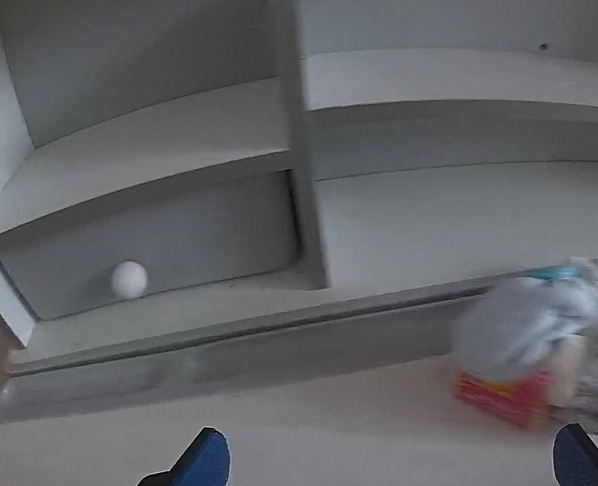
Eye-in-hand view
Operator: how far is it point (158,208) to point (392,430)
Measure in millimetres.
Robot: Around 187 millimetres, point to point.
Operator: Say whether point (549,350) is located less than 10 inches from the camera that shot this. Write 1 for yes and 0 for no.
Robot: 1
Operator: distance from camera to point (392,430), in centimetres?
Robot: Point (392,430) sits about 19.4 centimetres away.
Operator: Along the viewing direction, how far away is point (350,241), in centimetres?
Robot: 31.8 centimetres or so.
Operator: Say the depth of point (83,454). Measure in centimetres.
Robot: 20.7 centimetres, roughly.
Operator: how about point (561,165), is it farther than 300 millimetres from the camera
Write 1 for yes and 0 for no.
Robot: 1
